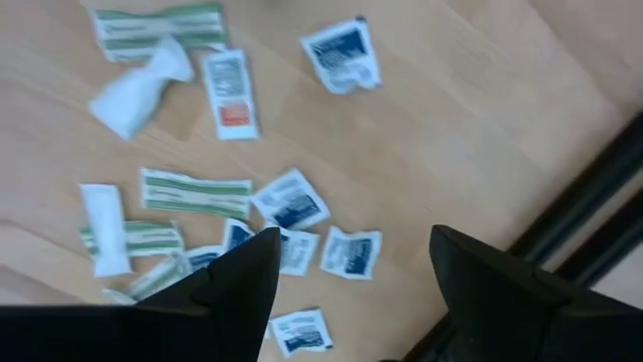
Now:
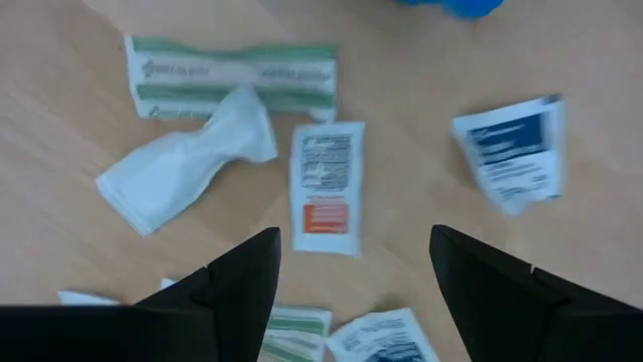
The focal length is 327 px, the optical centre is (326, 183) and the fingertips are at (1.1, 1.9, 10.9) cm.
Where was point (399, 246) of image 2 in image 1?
[285, 129]
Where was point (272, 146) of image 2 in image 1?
[191, 70]
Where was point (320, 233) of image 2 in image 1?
[233, 125]
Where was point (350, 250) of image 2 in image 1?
[253, 135]
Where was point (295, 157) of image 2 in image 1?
[206, 75]
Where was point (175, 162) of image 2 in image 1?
[135, 87]
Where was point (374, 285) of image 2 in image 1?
[275, 158]
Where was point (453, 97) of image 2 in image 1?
[297, 23]
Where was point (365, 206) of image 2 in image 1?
[257, 104]
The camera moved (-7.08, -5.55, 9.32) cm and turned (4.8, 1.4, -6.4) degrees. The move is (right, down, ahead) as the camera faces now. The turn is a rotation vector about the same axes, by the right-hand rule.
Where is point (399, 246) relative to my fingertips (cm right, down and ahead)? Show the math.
Match in image 1: (285, 129)
Lens distortion: small
With the camera's turn undone = (285, 129) rotated by (-4.8, -1.4, 6.4) degrees = (282, 152)
Disparity in x = 282 - 399 = -117 px
Pixels from centre = 282 - 326 = -44 px
Depth = (focal length × move right - pixels from centre × move ahead) / disparity = (327 × (-7.08) - (-44) × 9.32) / (-117) = (-2315.16 - (-410.08)) / (-117) = -1905.08 / (-117) = 16.3 cm
Right of the camera = (x - centre x) × depth / focal length = (399 - 326) × 16.3 / 327 = 3.6 cm
Down from the camera = (y - centre y) × depth / focal length = (246 - 183) × 16.3 / 327 = 3.1 cm
From the fingertips = (right, down, depth) - fingertips = (3.6, 3.1, 16.3) - (1.1, 1.9, 10.9) = (2.5, 1.2, 5.4) cm
Between the fingers? no
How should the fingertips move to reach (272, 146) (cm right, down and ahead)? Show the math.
Match in image 1: (191, 70)
Lens distortion: small
With the camera's turn undone = (191, 70) rotated by (-4.8, -1.4, 6.4) degrees = (197, 85)
Disparity in x = 197 - 272 = -75 px
Pixels from centre = 197 - 326 = -129 px
Depth = (focal length × move right - pixels from centre × move ahead) / disparity = (327 × (-7.08) - (-129) × 9.32) / (-75) = (-2315.16 - (-1202.28)) / (-75) = -1112.88 / (-75) = 14.8 cm
Right of the camera = (x - centre x) × depth / focal length = (272 - 326) × 14.8 / 327 = -2.4 cm
Down from the camera = (y - centre y) × depth / focal length = (146 - 183) × 14.8 / 327 = -1.7 cm
From the fingertips = (right, down, depth) - fingertips = (-2.4, -1.7, 14.8) - (1.1, 1.9, 10.9) = (-3.5, -3.6, 3.9) cm
Between the fingers? no
